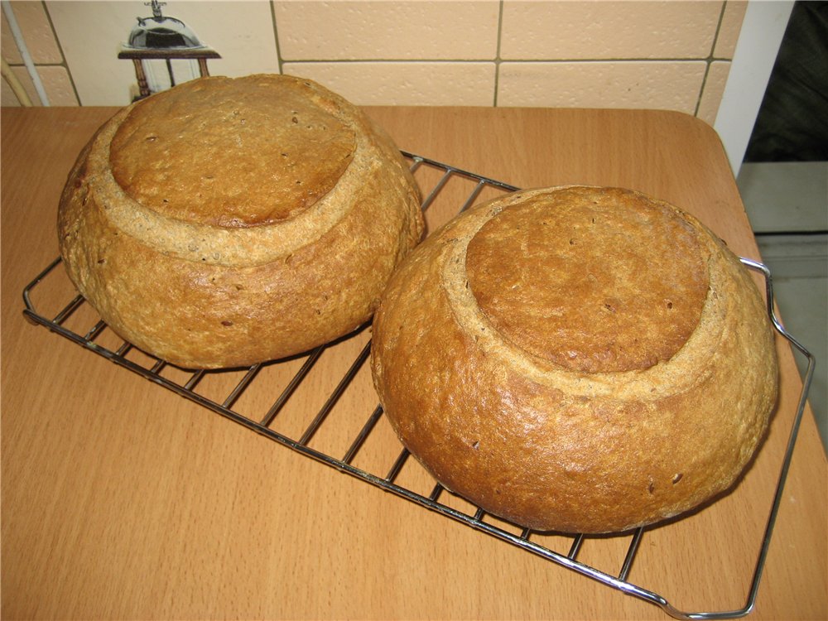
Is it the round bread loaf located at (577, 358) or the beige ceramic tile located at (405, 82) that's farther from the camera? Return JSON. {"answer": "beige ceramic tile"}
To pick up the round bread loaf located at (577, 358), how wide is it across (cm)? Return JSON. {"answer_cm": 23.3}
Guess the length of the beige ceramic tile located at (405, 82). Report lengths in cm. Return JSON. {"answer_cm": 18.4}
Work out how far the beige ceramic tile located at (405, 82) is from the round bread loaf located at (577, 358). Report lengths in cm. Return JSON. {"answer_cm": 39.1}
